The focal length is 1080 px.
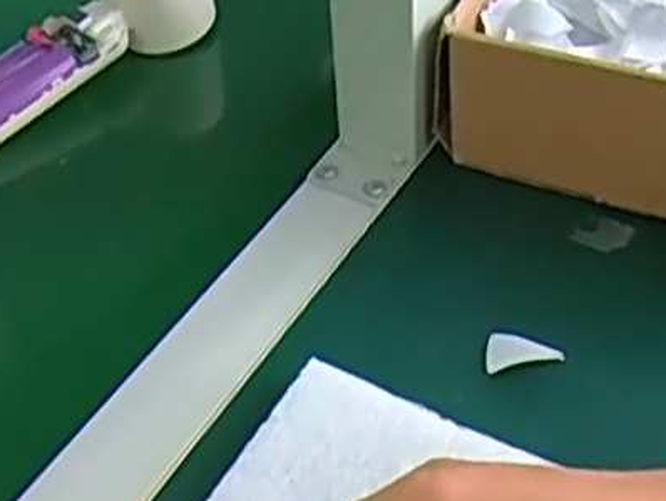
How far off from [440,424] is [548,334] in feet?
0.207

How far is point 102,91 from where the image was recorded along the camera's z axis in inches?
22.24

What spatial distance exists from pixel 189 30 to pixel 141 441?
257 mm

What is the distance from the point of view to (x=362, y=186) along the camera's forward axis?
0.483 m

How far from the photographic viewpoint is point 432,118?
1.572ft

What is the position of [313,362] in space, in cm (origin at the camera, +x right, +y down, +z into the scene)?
(-0.7, 4.1, 39.9)

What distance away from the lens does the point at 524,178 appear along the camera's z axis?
1.563ft

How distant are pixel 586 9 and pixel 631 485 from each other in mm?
250

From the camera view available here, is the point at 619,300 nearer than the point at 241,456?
No

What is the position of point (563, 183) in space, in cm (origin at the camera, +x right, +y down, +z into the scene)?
(10.1, -2.9, 46.8)

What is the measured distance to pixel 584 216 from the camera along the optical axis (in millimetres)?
462

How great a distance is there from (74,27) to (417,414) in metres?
0.283

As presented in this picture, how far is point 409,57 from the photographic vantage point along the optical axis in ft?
1.497

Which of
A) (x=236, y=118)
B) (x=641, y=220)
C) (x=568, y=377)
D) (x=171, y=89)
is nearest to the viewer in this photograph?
(x=568, y=377)

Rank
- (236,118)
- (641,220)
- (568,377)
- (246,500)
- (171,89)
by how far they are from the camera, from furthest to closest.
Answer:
(236,118) > (171,89) > (641,220) > (568,377) > (246,500)

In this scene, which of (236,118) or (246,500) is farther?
(236,118)

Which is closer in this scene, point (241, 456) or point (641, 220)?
point (241, 456)

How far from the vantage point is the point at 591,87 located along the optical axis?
1.394 feet

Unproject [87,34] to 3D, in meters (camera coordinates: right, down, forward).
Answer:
(-0.123, -0.109, 0.543)

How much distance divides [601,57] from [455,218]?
0.305 ft

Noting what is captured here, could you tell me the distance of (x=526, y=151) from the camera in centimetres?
46.6

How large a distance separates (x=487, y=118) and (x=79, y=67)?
0.209 metres

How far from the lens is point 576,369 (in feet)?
1.326
